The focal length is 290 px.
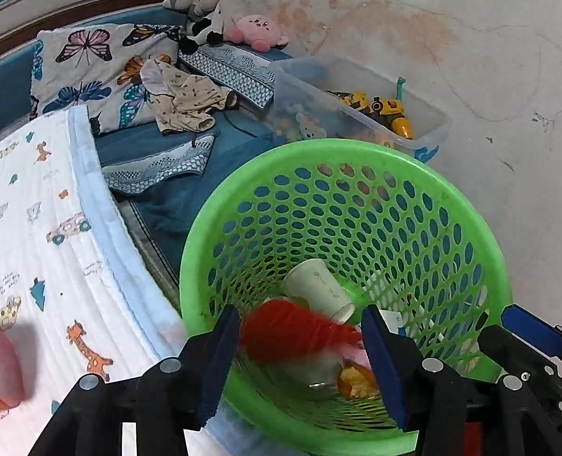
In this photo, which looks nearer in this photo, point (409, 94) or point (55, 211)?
point (55, 211)

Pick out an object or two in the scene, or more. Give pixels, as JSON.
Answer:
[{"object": "bed quilt", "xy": [19, 225]}]

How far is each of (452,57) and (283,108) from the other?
485 millimetres

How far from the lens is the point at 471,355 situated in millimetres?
184

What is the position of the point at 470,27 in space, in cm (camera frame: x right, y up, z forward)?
(46.3, 51.5, 47.2)

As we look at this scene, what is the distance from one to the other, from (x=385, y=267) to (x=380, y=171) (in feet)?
0.468

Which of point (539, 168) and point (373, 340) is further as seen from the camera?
point (539, 168)

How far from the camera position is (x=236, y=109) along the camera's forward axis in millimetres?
940

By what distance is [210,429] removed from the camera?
0.140 meters

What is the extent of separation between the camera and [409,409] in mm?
59

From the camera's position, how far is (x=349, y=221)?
0.340m

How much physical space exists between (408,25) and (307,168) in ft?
2.233

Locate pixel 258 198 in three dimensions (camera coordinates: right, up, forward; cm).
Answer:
(-2.1, 2.6, 25.8)

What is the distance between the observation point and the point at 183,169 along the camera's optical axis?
686 mm

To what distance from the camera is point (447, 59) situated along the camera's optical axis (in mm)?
570

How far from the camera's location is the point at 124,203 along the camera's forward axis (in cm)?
61.9

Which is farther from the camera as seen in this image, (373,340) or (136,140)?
(136,140)

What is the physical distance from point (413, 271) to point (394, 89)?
2.032ft
